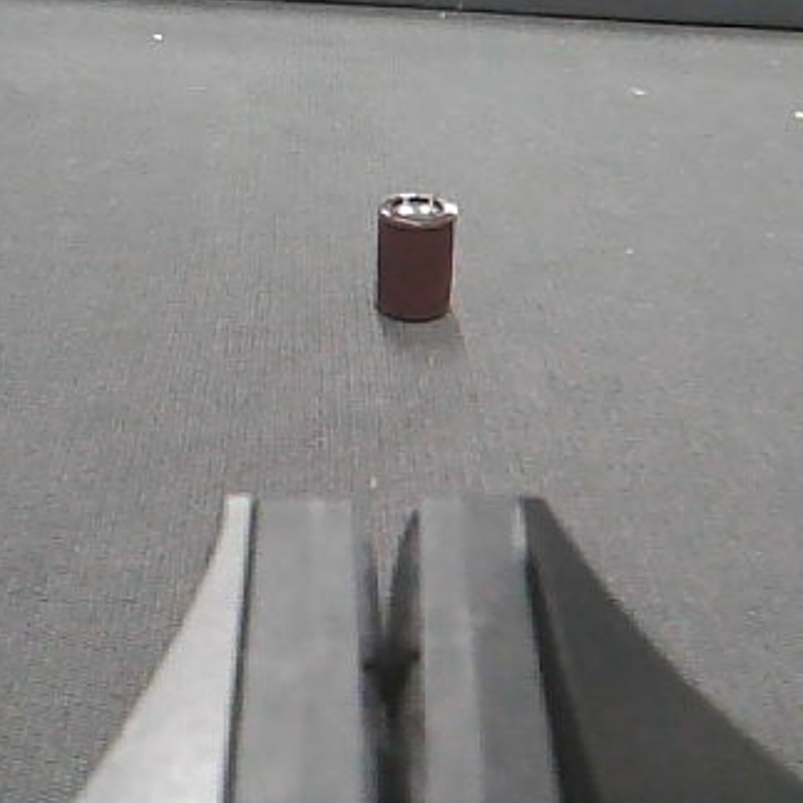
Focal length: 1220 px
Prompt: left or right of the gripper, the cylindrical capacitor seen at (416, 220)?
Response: Right

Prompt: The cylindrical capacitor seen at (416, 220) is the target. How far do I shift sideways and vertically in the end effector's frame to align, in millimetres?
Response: 16mm right; 82mm down

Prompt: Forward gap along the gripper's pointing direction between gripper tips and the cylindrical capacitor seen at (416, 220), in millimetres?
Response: About 332mm

